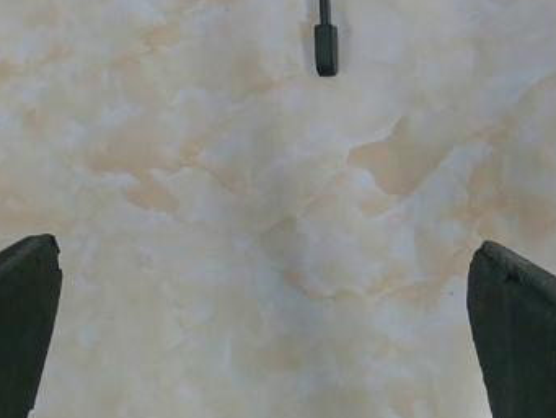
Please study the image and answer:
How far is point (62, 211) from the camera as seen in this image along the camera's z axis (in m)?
0.33

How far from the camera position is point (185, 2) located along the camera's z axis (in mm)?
319

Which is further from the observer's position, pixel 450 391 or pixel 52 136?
pixel 52 136

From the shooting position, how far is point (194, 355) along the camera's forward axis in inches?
12.49

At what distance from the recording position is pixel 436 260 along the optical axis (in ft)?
0.96

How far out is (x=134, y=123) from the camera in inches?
12.78

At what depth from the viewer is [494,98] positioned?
28.6cm

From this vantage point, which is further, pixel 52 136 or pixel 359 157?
pixel 52 136

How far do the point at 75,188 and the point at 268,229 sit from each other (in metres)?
0.10

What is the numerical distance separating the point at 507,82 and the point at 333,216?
0.294 ft

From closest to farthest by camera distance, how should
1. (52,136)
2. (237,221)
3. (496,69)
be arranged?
(496,69), (237,221), (52,136)

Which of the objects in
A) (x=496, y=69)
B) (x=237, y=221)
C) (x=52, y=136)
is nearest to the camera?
(x=496, y=69)

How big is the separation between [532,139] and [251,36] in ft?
0.41

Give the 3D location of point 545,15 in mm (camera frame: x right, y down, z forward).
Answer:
(107, -78, 281)

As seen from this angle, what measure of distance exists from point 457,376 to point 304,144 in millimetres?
114

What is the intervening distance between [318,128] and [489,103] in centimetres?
7.1

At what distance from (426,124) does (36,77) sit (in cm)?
18.7

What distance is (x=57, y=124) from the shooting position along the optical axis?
335mm

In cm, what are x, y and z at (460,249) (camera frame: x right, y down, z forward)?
(7.4, 1.6, 29.0)

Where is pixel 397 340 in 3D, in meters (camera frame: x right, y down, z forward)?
(0.049, 0.054, 0.296)

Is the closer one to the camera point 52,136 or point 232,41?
point 232,41

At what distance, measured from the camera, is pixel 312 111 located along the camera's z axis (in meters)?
0.30

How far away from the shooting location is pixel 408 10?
29.4 centimetres
